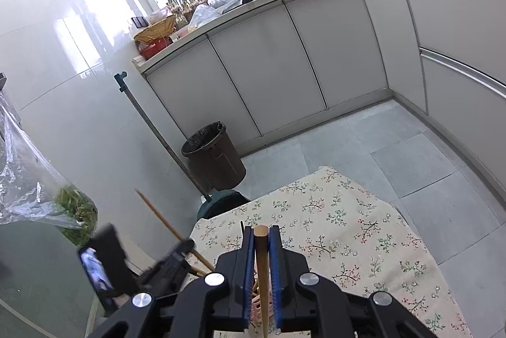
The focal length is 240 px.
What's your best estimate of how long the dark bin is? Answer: 14.5 inches
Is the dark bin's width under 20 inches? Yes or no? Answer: Yes
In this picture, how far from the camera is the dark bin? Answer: 42.4 inches
